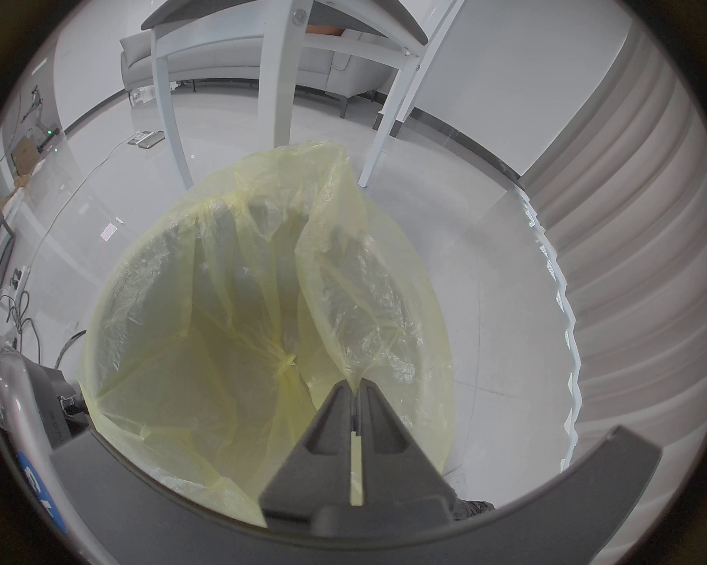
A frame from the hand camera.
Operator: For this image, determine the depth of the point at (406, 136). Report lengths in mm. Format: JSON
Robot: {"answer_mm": 928}
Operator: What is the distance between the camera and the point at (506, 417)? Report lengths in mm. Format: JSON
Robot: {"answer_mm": 342}
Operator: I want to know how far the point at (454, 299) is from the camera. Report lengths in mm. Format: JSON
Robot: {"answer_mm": 457}
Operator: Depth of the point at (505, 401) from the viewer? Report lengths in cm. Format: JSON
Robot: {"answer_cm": 36.2}
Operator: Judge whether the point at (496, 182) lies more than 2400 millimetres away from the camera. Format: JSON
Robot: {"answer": false}
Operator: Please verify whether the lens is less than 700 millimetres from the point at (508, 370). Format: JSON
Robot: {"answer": true}
